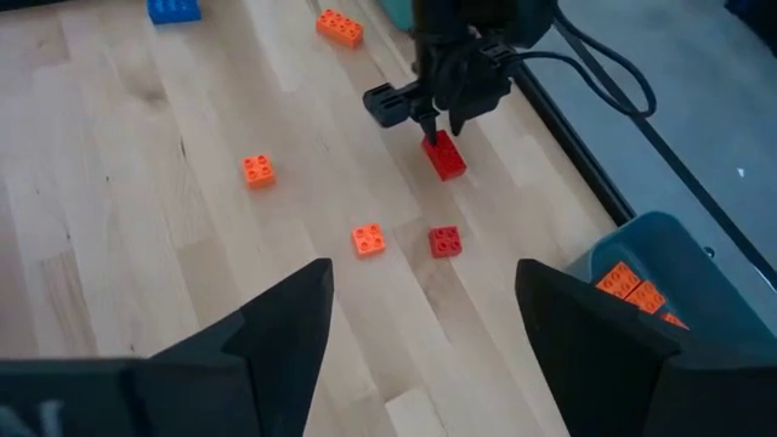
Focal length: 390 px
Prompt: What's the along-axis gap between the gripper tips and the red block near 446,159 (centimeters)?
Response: 40.8 cm.

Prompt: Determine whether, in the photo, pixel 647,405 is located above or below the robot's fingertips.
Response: Below.

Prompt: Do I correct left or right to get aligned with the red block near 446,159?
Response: Right.

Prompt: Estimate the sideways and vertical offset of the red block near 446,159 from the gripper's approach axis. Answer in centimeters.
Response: Right: 6.6 cm, then down: 5.5 cm.

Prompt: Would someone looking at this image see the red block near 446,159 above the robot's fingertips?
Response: Yes.

